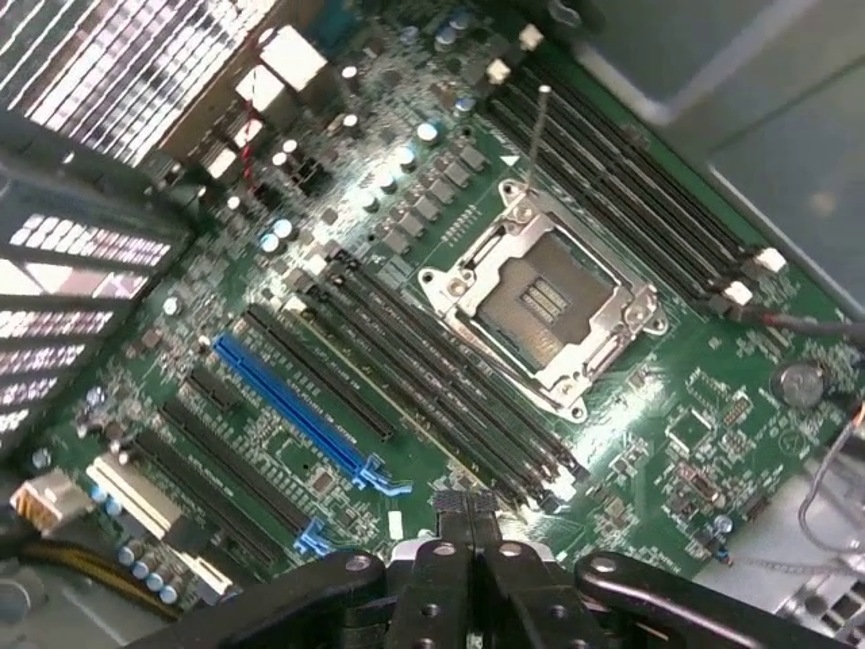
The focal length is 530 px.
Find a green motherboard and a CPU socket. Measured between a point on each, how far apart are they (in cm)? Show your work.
Green motherboard: pixel (683, 440), depth ≈ 25.0 cm
CPU socket: pixel (538, 296), depth ≈ 24.8 cm
Gap across the image ≈ 9.7 cm
Depth gap = 25.0 − 24.8 = 0.2 cm
Straight-line distance = √(gap across the image² + depth gap²) = √(9.7² + 0.2²) = 9.7 cm
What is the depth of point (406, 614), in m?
0.079
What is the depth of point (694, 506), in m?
0.245
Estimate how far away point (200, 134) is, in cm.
23.0
